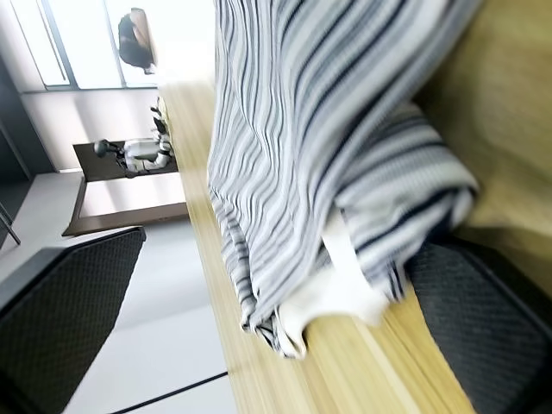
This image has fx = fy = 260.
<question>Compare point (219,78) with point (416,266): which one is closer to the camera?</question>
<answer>Point (416,266).</answer>
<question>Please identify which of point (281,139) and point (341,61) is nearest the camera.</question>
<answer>Point (341,61).</answer>
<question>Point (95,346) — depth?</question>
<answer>About 7.0 centimeters.</answer>
